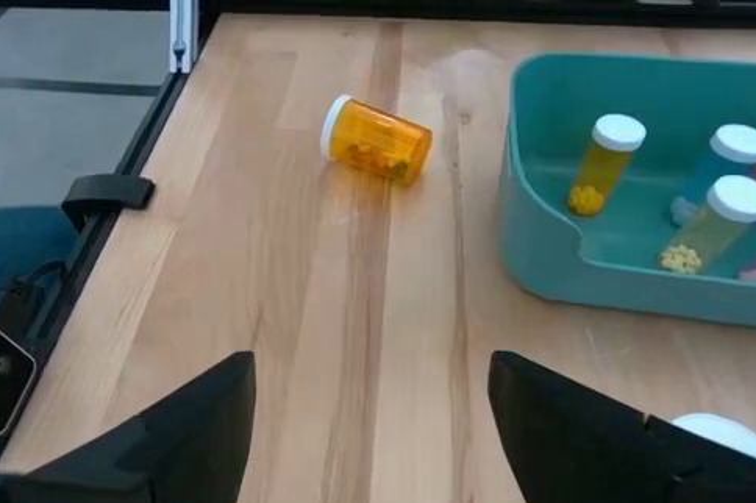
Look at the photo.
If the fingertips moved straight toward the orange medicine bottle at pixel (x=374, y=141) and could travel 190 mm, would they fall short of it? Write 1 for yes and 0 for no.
1
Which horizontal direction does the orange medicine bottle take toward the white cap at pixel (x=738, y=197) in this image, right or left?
Right.
